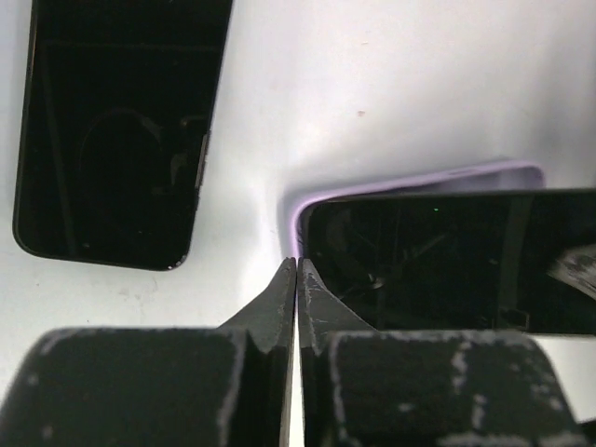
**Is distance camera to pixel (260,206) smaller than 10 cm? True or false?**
False.

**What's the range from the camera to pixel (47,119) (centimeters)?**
14.4

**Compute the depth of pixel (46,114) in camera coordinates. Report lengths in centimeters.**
14.3

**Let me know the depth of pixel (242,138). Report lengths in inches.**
6.8

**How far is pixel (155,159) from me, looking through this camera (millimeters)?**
158

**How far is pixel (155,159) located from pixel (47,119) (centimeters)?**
4.3

